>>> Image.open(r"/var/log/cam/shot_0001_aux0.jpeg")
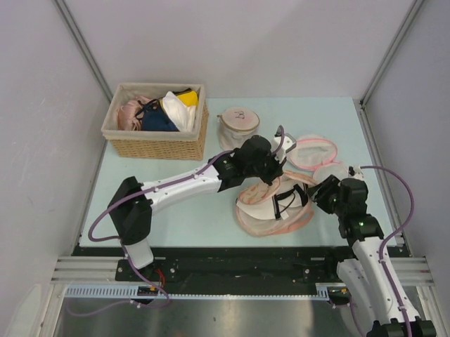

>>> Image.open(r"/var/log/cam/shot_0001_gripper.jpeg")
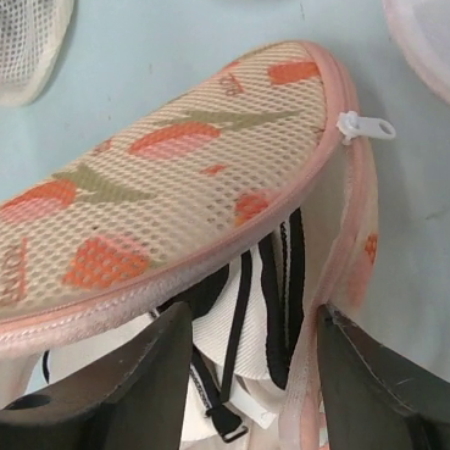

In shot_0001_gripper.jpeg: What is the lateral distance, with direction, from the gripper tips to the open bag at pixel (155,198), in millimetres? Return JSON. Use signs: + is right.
{"right_mm": -28}
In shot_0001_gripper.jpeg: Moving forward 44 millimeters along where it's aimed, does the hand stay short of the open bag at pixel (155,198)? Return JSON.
{"value": false}
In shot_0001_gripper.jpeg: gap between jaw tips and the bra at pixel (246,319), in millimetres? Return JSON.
{"value_mm": 71}
